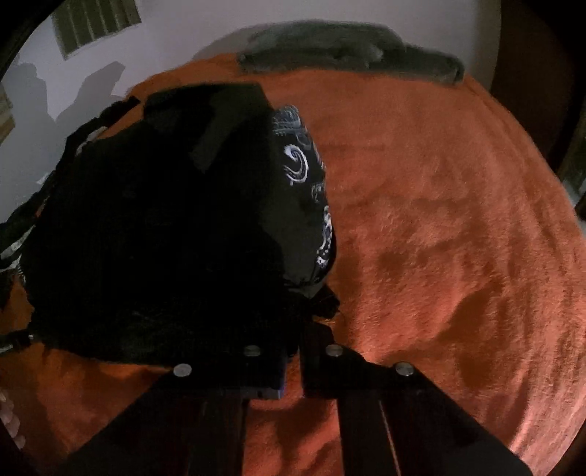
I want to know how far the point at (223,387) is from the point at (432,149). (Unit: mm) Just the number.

286

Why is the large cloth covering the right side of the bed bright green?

It isn't green; that cloth is reddish-orange.

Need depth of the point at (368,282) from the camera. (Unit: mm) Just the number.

144

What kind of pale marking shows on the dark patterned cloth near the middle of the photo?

A swirl

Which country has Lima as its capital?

Peru

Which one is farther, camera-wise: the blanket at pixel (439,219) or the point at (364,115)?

point at (364,115)

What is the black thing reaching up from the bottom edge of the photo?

A gripper

